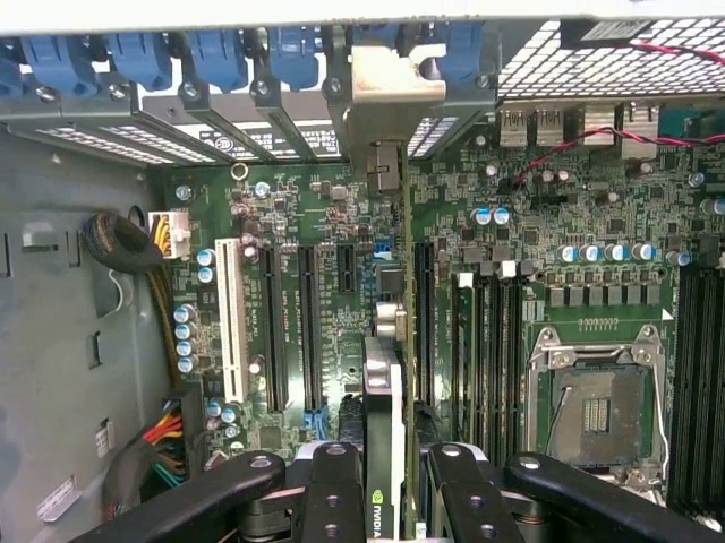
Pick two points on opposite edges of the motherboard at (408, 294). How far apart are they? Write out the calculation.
Real size ≈ 27.7 cm
Edge pixels: (174, 277), (681, 314)
Size in the image = √((681 − 174)² + (314 − 277)²) = 508 px
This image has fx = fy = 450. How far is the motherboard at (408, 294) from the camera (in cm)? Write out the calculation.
Distance = focal length × real size / size in the image = 450 × 27.7 / 508 = 24.5 cm
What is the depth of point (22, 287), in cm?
14.6
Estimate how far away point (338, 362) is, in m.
0.244
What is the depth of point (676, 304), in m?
0.241
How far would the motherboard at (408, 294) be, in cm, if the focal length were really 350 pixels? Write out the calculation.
Distance = focal length × real size / size in the image = 350 × 27.7 / 508 = 19.1 cm
